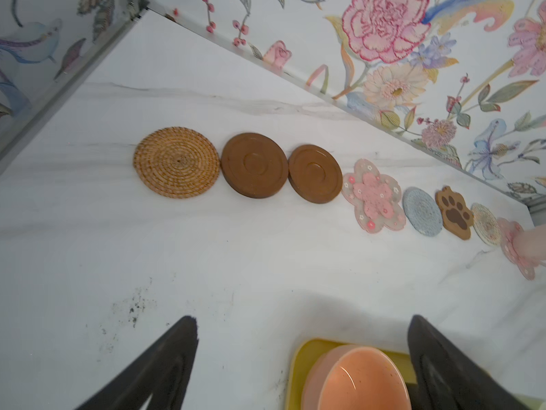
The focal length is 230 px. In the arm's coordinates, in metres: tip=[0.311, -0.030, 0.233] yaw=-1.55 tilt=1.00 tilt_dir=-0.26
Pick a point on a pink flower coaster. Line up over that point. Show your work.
Pink flower coaster: at (371, 190)
Where the gripper would land: (228, 329)
Error right in the image ≈ 0.249 m
Error up in the image ≈ 0.230 m
Image right, in the arm's axes = (cos(yaw), sin(yaw)) = (cos(-1.55), sin(-1.55)) = (0.021, -1.000)
Image up, in the arm's axes = (-sin(yaw), cos(yaw)) = (1.000, 0.021)
Move = error right × image right + error up × image up = 0.249 × (0.021, -1.000) + 0.230 × (1.000, 0.021) = (0.235, -0.244) m
Goal = tip + move = (0.311, -0.030) + (0.235, -0.244) = (0.546, -0.274) m
Length of the move = √(0.235² + (-0.244)²) = 0.339 m
Lined up before moving (within 0.02 m)? 0.339 ≥ 0.02, so no
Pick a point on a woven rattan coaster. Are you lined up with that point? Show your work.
Woven rattan coaster: at (175, 157)
Where the gripper would land: (228, 329)
Error right in the image ≈ -0.101 m
Error up in the image ≈ 0.203 m
Image right, in the arm's axes = (cos(yaw), sin(yaw)) = (cos(-1.55), sin(-1.55)) = (0.021, -1.000)
Image up, in the arm's axes = (-sin(yaw), cos(yaw)) = (1.000, 0.021)
Move = error right × image right + error up × image up = -0.101 × (0.021, -1.000) + 0.203 × (1.000, 0.021) = (0.201, 0.105) m
Goal = tip + move = (0.311, -0.030) + (0.201, 0.105) = (0.512, 0.075) m
Length of the move = √(0.201² + 0.105²) = 0.227 m
Lined up (within 0.02 m)? 0.227 ≥ 0.02, so no
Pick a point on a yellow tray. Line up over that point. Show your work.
Yellow tray: at (309, 352)
Where the gripper would land: (228, 329)
Error right in the image ≈ 0.104 m
Error up in the image ≈ -0.026 m
Image right, in the arm's axes = (cos(yaw), sin(yaw)) = (cos(-1.55), sin(-1.55)) = (0.021, -1.000)
Image up, in the arm's axes = (-sin(yaw), cos(yaw)) = (1.000, 0.021)
Move = error right × image right + error up × image up = 0.104 × (0.021, -1.000) + (-0.026) × (1.000, 0.021) = (-0.024, -0.105) m
Goal = tip + move = (0.311, -0.030) + (-0.024, -0.105) = (0.287, -0.135) m
Length of the move = √((-0.024)² + (-0.105)²) = 0.108 m
Lined up before moving (within 0.02 m)? 0.108 ≥ 0.02, so no
